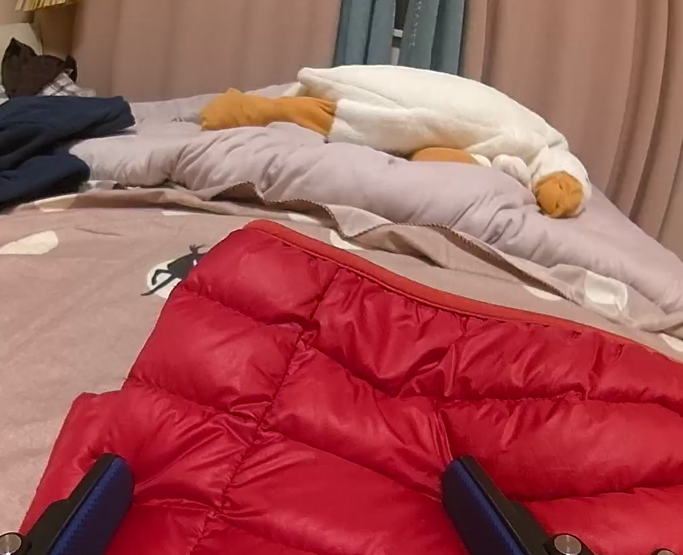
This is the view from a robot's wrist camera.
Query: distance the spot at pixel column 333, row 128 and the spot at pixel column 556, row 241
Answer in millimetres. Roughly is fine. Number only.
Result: 359
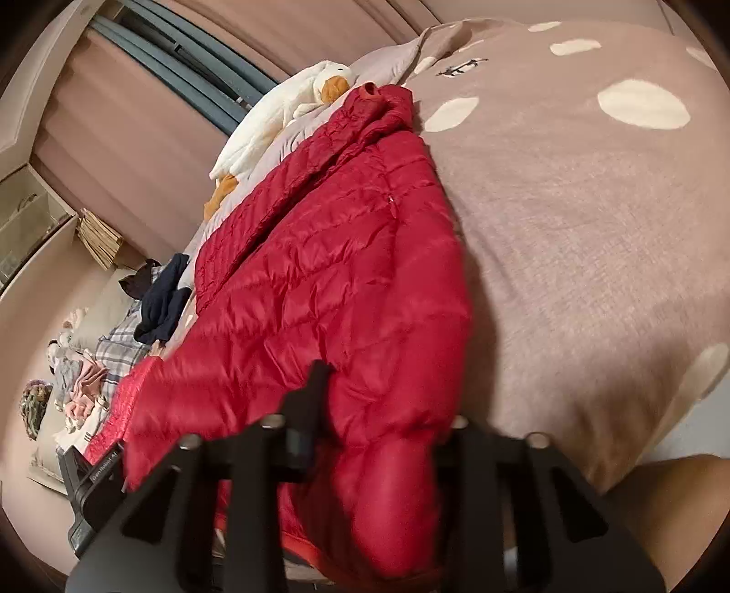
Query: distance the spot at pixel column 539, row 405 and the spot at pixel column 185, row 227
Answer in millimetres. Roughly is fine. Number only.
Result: 1815
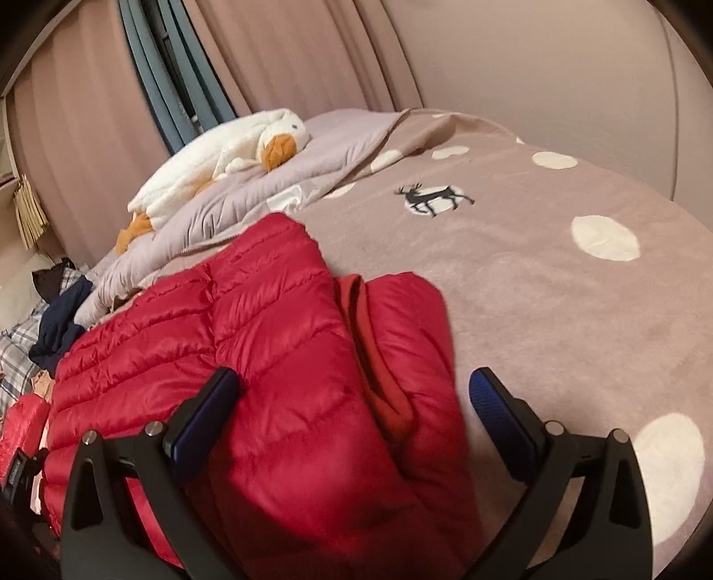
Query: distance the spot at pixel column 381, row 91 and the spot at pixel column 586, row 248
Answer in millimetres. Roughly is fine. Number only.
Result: 1290
